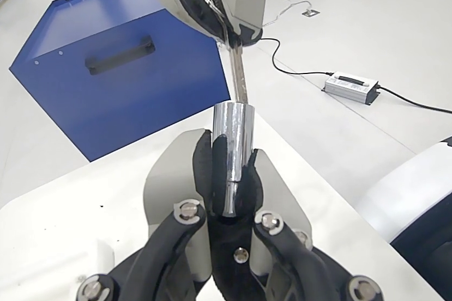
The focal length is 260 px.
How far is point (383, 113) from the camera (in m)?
1.333
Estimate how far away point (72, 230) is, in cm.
45.3
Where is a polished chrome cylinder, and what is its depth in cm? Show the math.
Position in the image: (234, 118)
Endpoints: (228, 216), (234, 102)
Apparent size = sqrt((234 - 228)^2 + (216 - 102)^2) = 114 px
Physical size: about 5.0 cm
Depth = focal length * physical size / apparent size = 260 * 5.0 / 114 = 11.4 cm
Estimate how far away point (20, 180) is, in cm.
153.9
